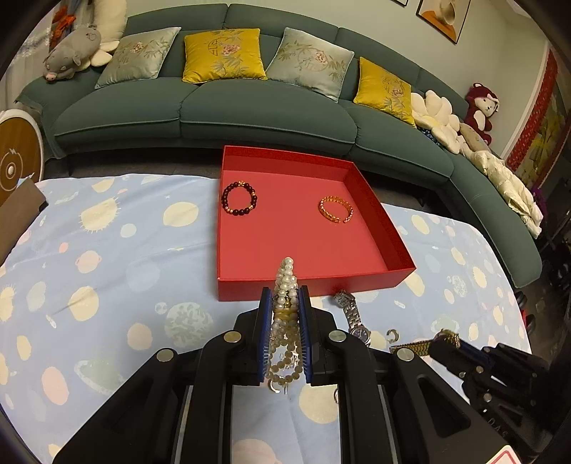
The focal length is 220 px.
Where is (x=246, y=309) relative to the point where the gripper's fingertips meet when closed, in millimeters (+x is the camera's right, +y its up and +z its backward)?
(-42, -38, -90)

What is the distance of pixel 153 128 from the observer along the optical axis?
0.646 meters

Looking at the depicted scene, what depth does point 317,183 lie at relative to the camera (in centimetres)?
39.6

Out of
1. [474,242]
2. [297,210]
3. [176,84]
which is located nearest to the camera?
[297,210]

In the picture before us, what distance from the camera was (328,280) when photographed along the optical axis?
0.216 meters

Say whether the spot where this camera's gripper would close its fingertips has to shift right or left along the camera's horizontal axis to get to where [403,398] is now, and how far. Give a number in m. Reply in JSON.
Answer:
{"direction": "right", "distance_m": 0.037}

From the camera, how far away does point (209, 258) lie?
24.8 centimetres

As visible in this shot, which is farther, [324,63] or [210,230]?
[324,63]

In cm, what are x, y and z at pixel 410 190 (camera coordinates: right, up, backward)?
(87.3, 35.1, -135.7)

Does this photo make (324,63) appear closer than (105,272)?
No

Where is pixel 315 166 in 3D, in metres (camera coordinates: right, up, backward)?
(0.052, 0.134, -0.385)

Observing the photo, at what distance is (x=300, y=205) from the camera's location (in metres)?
0.347

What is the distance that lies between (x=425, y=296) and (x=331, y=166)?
28.1 centimetres

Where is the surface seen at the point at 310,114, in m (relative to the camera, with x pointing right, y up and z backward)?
(0.092, 0.484, -0.756)

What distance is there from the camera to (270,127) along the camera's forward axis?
73.3 centimetres

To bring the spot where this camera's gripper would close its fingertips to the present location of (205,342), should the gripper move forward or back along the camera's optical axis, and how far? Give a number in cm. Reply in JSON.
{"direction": "forward", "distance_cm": 5.7}

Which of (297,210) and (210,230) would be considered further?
(297,210)

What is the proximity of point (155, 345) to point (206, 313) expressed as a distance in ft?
0.212

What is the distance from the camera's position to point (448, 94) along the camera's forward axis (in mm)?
1179

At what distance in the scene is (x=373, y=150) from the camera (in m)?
0.843

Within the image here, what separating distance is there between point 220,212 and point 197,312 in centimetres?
10.9

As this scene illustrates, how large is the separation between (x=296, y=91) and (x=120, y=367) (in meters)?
1.102

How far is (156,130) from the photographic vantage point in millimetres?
655

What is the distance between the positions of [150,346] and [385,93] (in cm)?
142.6

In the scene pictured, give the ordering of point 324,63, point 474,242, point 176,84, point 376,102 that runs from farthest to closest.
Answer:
point 376,102, point 324,63, point 176,84, point 474,242

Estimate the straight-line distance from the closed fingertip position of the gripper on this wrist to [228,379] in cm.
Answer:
7.4

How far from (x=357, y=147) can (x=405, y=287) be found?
0.731 m
